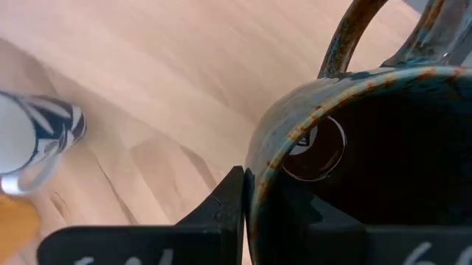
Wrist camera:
For moving the teal mug seen at (366, 149) to the handle seen at (435, 45), state the direction in the image: up or down.
up
Please indicate whether the handle seen at (435, 45) is to the left or right of the robot's gripper in the image.
right
I need the gripper to get closer to the dark speckled mug seen at (417, 77). In the image, should it go down or up?
up
In image coordinates, is the end effector's position left of the dark speckled mug seen at (417, 77)?
yes
Along the camera's depth axis, is the dark speckled mug seen at (417, 77) farther or closer than the teal mug seen at (366, 149)?
closer
Horizontally speaking, does the teal mug seen at (366, 149) need to move left or right to be in the middle of the image?
left
